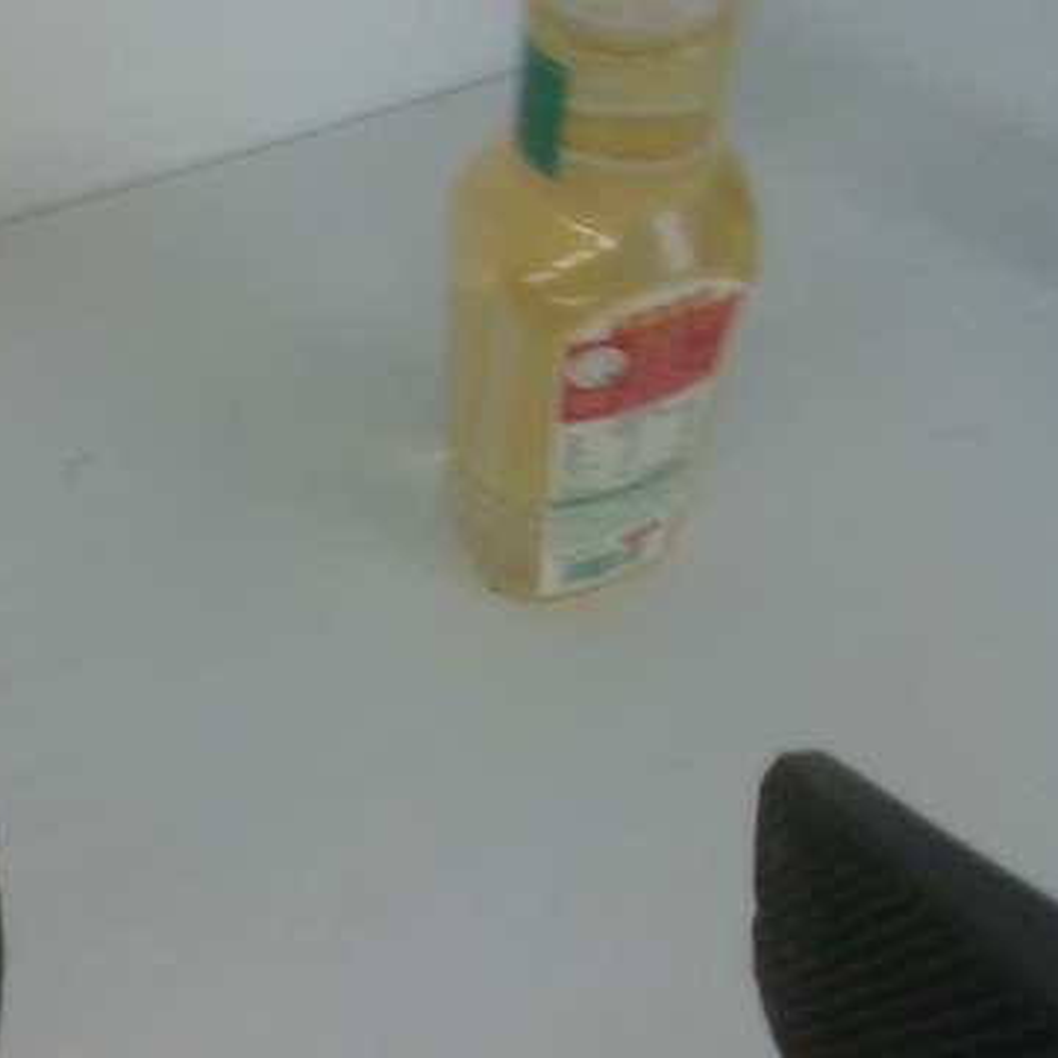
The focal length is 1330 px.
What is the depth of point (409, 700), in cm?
38.5
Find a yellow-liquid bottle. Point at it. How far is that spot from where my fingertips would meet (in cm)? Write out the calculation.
Where the fingertips would meet: pixel (387, 873), depth ≈ 11.9 cm
Yellow-liquid bottle: pixel (606, 233), depth ≈ 26.6 cm
Forward = object depth − fingertip depth = 26.6 − 11.9 = 14.7 cm
Right of the fingertips ≈ 4.9 cm
Down from the fingertips ≈ -8.9 cm
Straight-line distance = √(forward² + right² + down²) = √(14.7² + 4.9² + (-8.9)²) = 17.9 cm
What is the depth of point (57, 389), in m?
0.475
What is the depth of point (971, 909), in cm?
8.8
